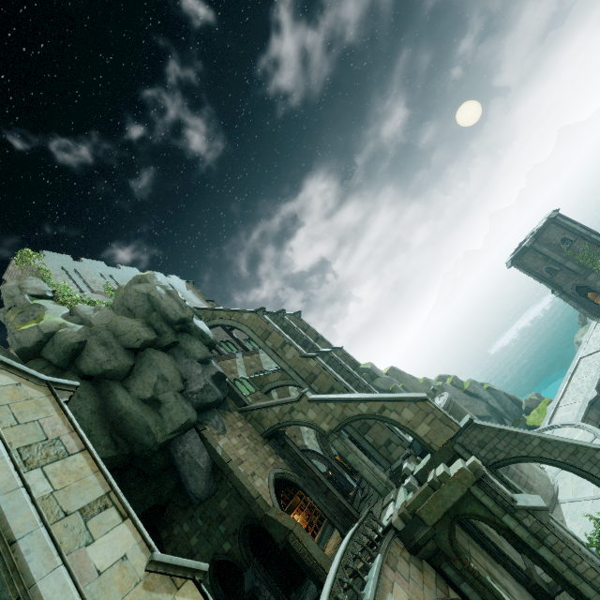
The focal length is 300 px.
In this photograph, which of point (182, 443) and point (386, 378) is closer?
point (182, 443)

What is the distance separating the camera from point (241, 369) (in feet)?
87.7

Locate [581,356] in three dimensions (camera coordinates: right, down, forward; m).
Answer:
(26.21, 5.28, 27.91)

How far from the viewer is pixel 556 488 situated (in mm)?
19188

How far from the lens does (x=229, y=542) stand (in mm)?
16703

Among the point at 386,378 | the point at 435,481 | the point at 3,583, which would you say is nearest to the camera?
the point at 3,583

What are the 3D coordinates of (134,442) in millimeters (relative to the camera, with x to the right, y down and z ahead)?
(-9290, 7974, 16844)

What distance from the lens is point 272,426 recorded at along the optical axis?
20438mm

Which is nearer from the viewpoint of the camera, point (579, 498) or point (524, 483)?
point (579, 498)

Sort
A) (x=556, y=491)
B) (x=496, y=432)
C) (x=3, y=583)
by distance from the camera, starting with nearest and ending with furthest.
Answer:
(x=3, y=583) < (x=496, y=432) < (x=556, y=491)

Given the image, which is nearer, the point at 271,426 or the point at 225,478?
the point at 225,478

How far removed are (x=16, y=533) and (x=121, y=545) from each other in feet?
6.46

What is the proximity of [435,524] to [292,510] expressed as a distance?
12.5 meters

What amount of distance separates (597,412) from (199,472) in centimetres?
2822

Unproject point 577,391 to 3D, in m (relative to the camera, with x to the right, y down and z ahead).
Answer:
(23.04, 7.60, 24.95)

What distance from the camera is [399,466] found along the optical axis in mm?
19875

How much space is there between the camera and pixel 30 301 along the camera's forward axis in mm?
19875

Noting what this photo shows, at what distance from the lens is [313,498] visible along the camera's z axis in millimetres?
19000

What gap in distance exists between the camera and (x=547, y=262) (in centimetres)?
3128

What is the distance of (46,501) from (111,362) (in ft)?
39.7

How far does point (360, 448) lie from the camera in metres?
28.2

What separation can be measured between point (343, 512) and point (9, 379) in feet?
60.7

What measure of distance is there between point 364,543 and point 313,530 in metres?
11.1
